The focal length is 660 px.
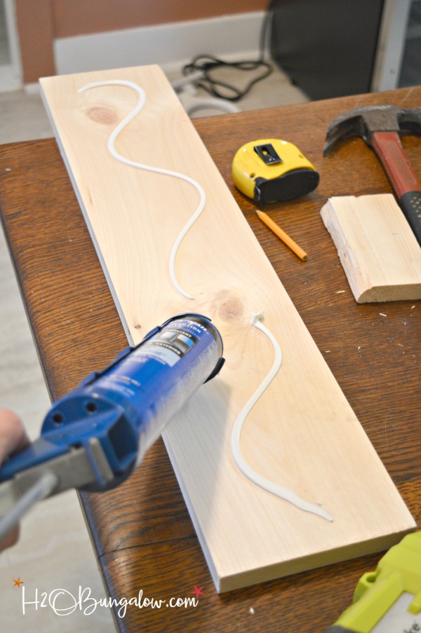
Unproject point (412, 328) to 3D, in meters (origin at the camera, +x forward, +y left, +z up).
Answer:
(0.80, -0.24, -0.01)

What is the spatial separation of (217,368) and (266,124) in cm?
53

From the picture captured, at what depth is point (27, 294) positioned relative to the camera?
81 cm

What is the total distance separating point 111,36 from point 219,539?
2178mm

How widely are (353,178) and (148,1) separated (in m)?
1.64

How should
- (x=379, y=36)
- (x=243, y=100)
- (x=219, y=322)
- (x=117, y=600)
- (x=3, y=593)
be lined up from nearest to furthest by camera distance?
1. (x=117, y=600)
2. (x=219, y=322)
3. (x=3, y=593)
4. (x=379, y=36)
5. (x=243, y=100)

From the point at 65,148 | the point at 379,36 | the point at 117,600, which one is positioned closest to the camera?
the point at 117,600

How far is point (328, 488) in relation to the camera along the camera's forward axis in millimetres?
618

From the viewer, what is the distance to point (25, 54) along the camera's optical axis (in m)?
2.28

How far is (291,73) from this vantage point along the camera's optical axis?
2.50 m

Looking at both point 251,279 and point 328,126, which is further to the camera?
point 328,126

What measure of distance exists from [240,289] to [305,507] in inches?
11.3

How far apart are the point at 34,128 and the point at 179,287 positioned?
66.3 inches

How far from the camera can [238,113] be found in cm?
108

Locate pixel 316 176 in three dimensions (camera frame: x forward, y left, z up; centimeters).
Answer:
(93, -15, 20)

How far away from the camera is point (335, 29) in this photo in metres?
2.10

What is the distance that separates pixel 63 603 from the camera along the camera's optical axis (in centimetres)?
122

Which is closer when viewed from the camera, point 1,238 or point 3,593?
point 3,593

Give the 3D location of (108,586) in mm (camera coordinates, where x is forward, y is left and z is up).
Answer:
(584, 91, -240)

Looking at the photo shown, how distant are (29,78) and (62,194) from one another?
1635 millimetres

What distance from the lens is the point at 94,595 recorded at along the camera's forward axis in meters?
1.24

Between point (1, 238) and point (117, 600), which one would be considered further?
point (1, 238)

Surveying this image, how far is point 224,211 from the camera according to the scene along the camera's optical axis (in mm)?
887
